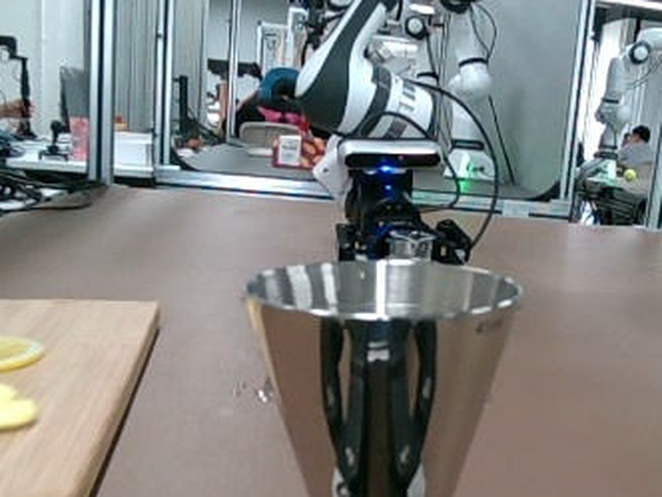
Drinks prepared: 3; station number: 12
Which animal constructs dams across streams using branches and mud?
The beaver constructs dams using branches and mud.
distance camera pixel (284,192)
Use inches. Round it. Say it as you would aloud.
Eighty-seven inches
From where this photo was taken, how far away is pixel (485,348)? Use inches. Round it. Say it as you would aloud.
Five inches
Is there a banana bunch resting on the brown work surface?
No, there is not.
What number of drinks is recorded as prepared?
3 drinks
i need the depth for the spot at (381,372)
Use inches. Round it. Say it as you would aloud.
Four inches
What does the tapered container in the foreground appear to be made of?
It appears to be made of polished metal.
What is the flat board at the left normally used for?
It is normally used as a surface for cutting food.
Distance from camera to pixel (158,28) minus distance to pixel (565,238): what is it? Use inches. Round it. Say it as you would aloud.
Thirty-two inches
